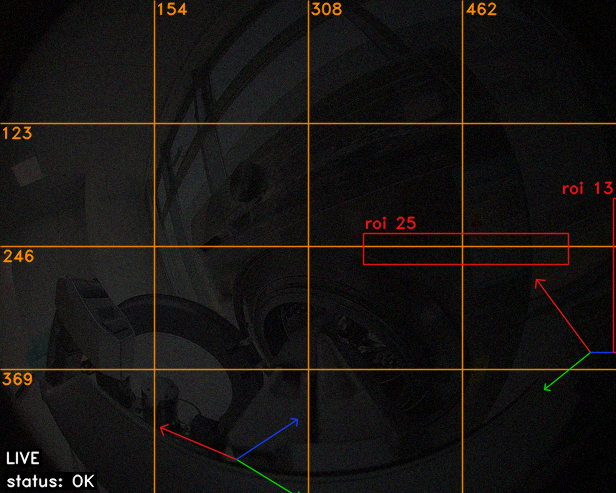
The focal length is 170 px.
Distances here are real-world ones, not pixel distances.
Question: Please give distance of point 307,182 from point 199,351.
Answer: Around 41.3 cm.

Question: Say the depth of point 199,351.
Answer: Around 29.8 cm.

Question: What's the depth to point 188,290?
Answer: Around 261.7 cm.

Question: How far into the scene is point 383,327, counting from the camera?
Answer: Around 18.0 cm.

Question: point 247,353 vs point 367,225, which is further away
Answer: Point 247,353.

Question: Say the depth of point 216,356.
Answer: Around 31.2 cm.

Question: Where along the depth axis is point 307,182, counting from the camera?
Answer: Around 17.0 cm.

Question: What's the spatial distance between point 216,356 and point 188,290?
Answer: Around 308.7 cm.

